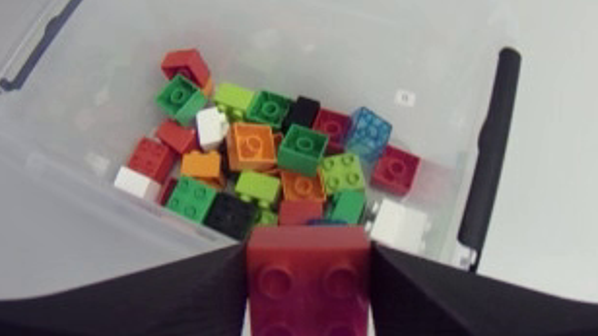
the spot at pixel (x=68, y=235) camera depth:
37.2cm
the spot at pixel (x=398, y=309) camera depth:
7.7cm
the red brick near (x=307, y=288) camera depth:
10.2cm
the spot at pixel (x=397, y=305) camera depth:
7.9cm
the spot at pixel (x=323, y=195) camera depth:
33.7cm
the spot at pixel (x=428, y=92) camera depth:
39.8cm
